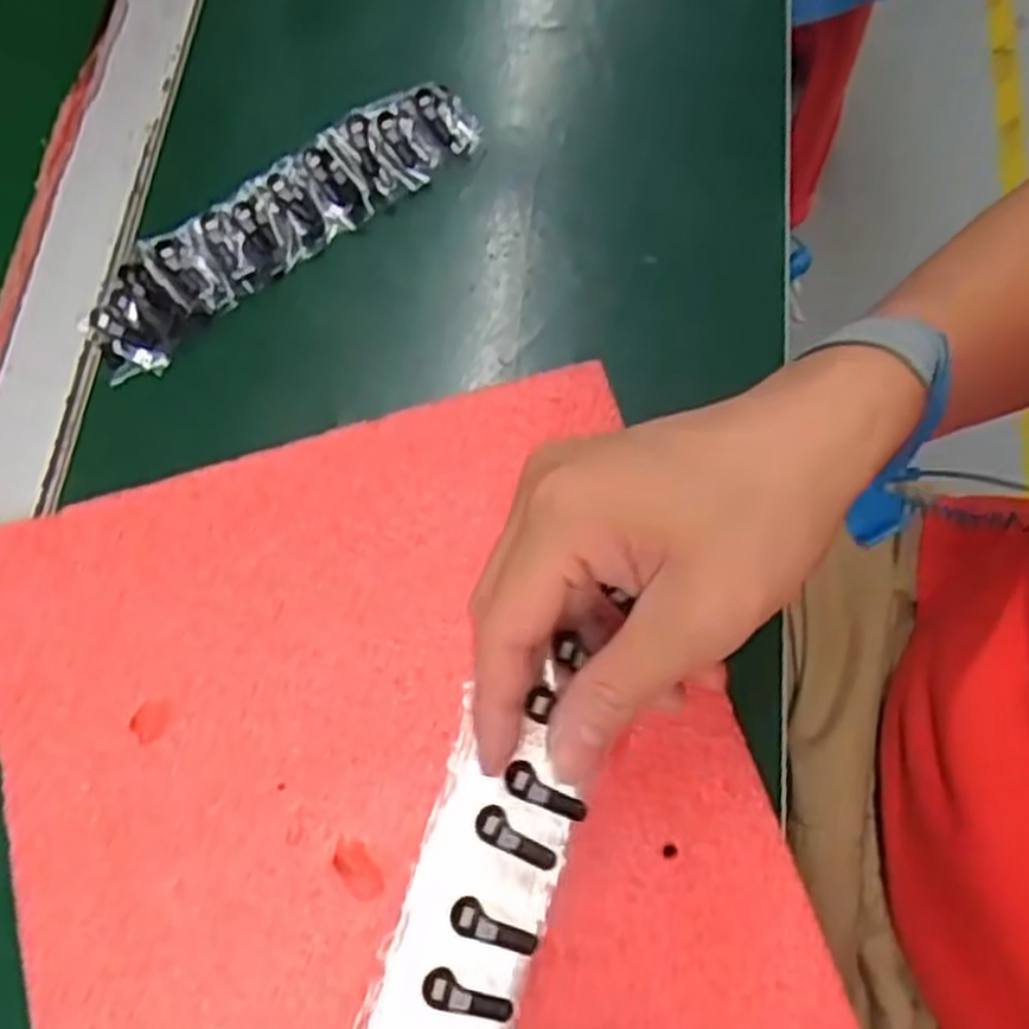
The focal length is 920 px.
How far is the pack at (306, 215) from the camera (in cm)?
42.0
